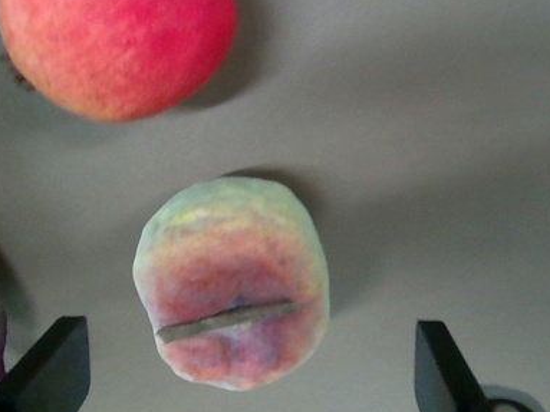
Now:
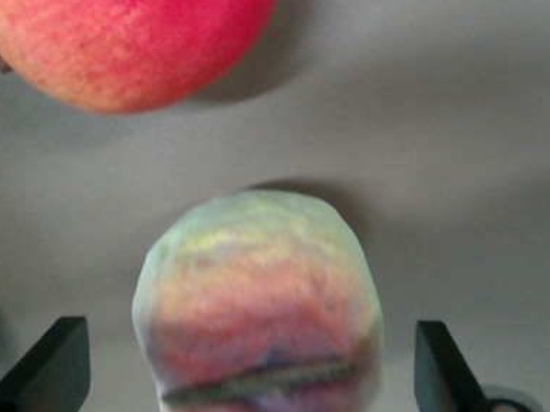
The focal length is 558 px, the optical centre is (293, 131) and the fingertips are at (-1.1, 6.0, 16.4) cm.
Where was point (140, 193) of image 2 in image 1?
[135, 180]
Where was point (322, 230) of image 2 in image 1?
[276, 206]
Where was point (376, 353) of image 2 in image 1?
[320, 296]
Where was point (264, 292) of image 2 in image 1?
[231, 252]
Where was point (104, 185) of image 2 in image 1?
[106, 175]
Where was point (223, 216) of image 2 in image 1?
[201, 197]
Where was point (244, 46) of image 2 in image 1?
[212, 69]
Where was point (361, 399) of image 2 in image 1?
[308, 332]
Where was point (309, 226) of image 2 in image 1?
[266, 203]
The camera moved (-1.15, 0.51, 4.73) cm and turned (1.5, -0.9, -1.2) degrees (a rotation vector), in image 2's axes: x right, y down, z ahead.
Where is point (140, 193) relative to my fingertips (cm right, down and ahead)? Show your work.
In image 1: (135, 180)
Lens distortion: small
Without the rotation = (135, 180) rotated by (-1.5, 0.9, 1.2) degrees = (143, 191)
Shift in x = 143 - 140 = 3 px, too small to triangulate
Depth by eye ≈ 20.0 cm
Right of the camera = (x - centre x) × depth / focal length = (140 - 293) × 20.0 / 558 = -5.5 cm
Down from the camera = (y - centre y) × depth / focal length = (193 - 131) × 20.0 / 558 = 2.2 cm
Offset = (right, down, depth) - fingertips = (-5.5, 2.2, 20.0) - (-1.1, 6.0, 16.4) = (-4.4, -3.8, 3.6) cm
Between the fingers? no
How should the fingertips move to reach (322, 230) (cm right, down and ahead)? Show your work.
In image 1: (276, 206)
Lens distortion: small
Without the rotation = (276, 206) rotated by (-1.5, 0.9, 1.2) degrees = (283, 221)
Shift in x = 283 - 322 = -39 px
Pixels from centre = 283 - 293 = -10 px
Depth = (focal length × move right - pixels from centre × move ahead) / shift = (558 × (-1.15) - (-10) × 4.73) / (-39) = (-641.7 - (-47.3)) / (-39) = -594.4 / (-39) = 15.2 cm
Right of the camera = (x - centre x) × depth / focal length = (322 - 293) × 15.2 / 558 = 0.8 cm
Down from the camera = (y - centre y) × depth / focal length = (230 - 131) × 15.2 / 558 = 2.7 cm
Offset = (right, down, depth) - fingertips = (0.8, 2.7, 15.2) - (-1.1, 6.0, 16.4) = (1.9, -3.3, -1.2) cm
Between the fingers? no
